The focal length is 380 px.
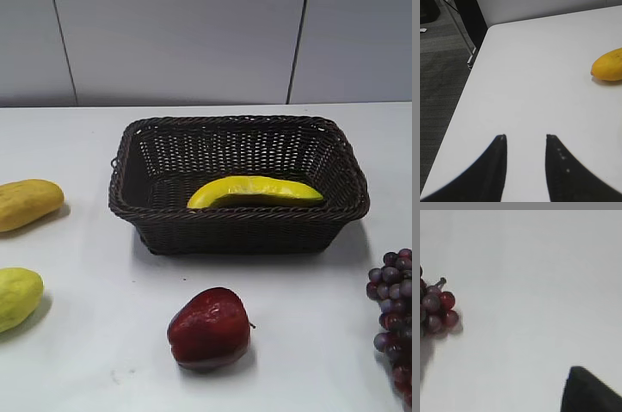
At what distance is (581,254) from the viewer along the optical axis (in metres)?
0.455

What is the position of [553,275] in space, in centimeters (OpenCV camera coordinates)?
(3.5, -3.9, 43.3)

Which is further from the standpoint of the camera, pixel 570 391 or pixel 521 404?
pixel 521 404

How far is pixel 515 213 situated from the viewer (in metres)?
0.482

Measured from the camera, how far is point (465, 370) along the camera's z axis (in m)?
0.353

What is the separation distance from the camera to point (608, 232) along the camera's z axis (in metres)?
0.481

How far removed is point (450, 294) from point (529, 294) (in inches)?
3.59

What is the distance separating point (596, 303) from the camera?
0.418 meters

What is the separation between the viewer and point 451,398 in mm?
335

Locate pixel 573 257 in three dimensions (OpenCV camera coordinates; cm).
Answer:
(6.0, -6.1, 45.2)

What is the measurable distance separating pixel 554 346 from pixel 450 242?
173mm

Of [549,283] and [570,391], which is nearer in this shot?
[570,391]

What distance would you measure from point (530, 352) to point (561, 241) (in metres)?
0.156

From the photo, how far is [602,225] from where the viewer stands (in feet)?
1.595

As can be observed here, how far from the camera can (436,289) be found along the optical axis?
0.369 metres

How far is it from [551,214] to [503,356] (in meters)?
0.211

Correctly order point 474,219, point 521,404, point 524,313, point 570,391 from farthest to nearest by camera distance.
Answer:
point 474,219, point 524,313, point 521,404, point 570,391

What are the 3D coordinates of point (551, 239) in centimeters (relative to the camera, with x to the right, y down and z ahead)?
(3.5, -8.5, 46.4)

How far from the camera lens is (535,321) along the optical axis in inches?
15.56

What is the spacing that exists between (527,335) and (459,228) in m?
0.163

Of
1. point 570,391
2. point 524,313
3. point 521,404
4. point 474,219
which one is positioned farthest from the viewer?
point 474,219

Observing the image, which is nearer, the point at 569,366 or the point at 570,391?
the point at 570,391

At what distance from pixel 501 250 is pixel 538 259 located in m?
0.044
